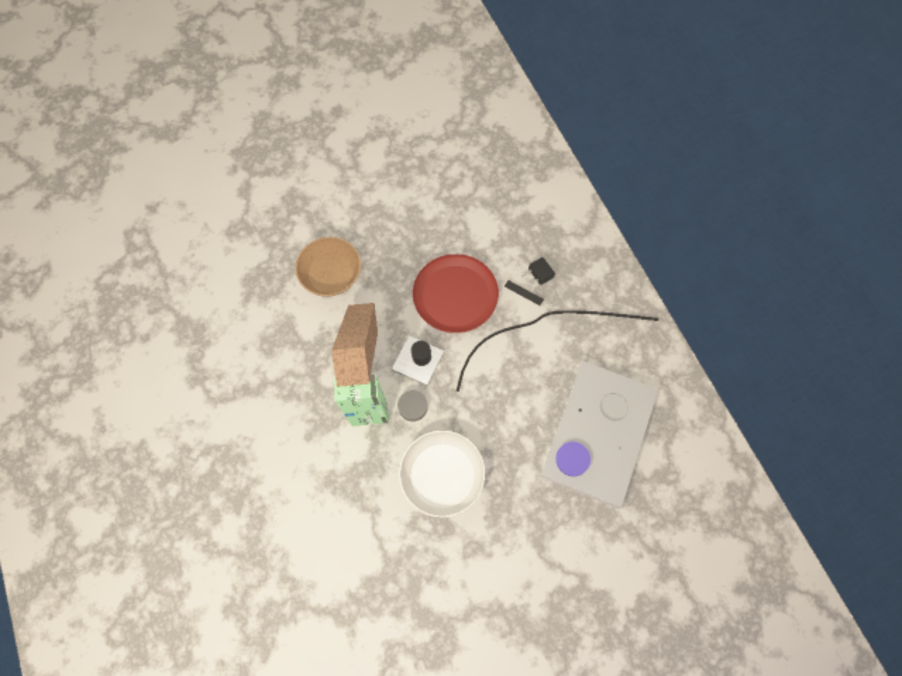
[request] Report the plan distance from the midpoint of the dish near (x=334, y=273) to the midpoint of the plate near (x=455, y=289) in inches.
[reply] 8.1 in
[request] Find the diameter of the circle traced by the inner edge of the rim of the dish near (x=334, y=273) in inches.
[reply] 3.9 in
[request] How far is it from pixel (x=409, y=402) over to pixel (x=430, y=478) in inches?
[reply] 4.6 in
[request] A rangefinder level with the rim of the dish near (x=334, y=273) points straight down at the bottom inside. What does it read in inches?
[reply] 1.0 in
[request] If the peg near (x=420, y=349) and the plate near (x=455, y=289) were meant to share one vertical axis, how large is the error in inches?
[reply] 4.6 in
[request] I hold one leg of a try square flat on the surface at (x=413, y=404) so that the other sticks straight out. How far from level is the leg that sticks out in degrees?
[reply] 90 deg
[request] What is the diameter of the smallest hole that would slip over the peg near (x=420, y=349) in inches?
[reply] 1.2 in
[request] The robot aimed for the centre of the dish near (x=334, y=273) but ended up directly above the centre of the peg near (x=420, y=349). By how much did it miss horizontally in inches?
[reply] 8.3 in
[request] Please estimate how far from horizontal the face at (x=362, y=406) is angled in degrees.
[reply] 90 deg
